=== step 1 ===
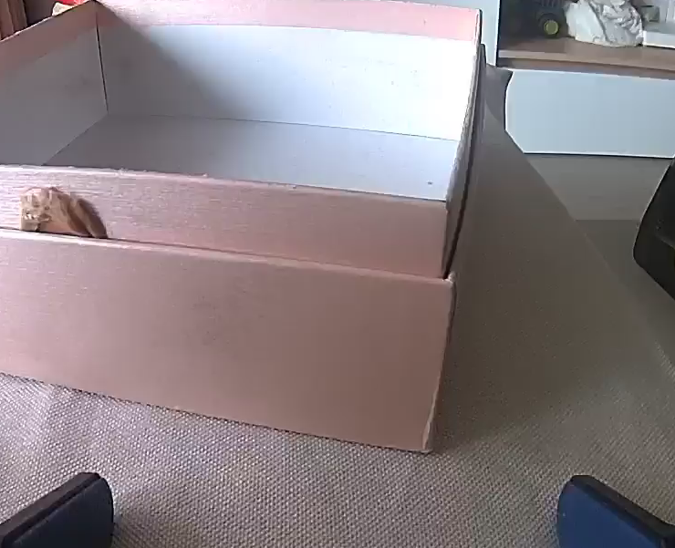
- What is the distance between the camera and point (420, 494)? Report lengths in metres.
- ~0.154m.
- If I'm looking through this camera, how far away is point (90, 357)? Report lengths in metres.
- ~0.171m.
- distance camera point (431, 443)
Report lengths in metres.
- ~0.163m.
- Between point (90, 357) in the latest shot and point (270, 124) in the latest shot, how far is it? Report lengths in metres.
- ~0.189m.
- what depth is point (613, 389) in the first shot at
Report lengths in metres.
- ~0.181m.
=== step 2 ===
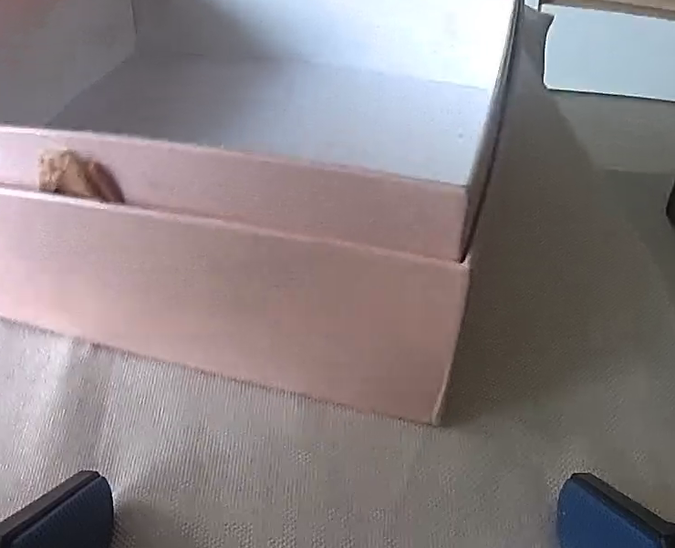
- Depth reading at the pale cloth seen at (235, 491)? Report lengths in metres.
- ~0.152m.
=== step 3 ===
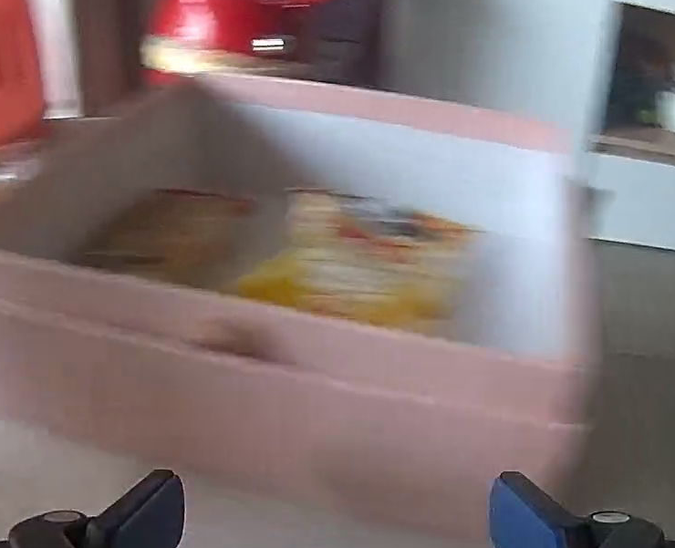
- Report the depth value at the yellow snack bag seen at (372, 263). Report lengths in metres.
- ~0.272m.
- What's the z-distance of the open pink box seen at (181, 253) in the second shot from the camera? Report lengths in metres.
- ~0.152m.
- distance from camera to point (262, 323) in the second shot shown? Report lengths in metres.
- ~0.160m.
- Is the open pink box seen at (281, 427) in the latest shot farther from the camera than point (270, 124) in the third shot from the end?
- Nope.
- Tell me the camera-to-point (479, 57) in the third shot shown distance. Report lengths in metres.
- ~1.357m.
